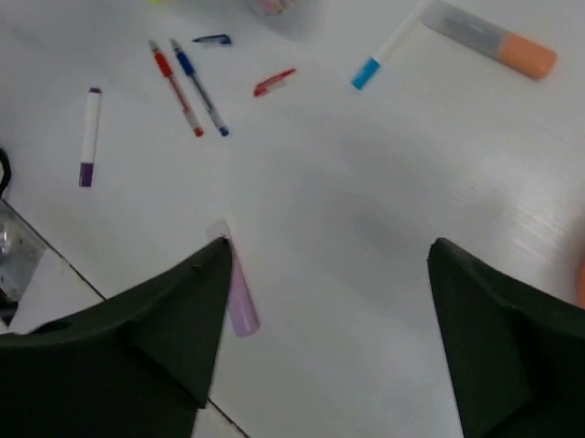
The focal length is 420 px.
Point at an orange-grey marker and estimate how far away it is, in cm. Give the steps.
Location: (521, 53)
Edge pixels: (425, 11), (551, 68)
Size in pixels = √((551 - 425)² + (68 - 11)²) = 138 px
Physical size ≈ 12.1 cm
Depth = focal length × physical size / size in pixels = 420 × 12.1 / 138 = 36.8 cm
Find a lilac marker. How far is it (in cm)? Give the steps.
Location: (93, 95)
Edge pixels: (85, 185), (95, 88)
Size in pixels = √((95 - 85)² + (185 - 88)²) = 98 px
Physical size ≈ 12.1 cm
Depth = focal length × physical size / size in pixels = 420 × 12.1 / 98 = 51.9 cm
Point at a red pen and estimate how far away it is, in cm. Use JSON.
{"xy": [160, 59], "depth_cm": 47.8}
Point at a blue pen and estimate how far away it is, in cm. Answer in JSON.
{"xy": [182, 56], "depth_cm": 46.8}
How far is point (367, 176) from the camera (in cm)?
39.7
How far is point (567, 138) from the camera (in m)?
0.342
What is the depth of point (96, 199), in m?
0.508
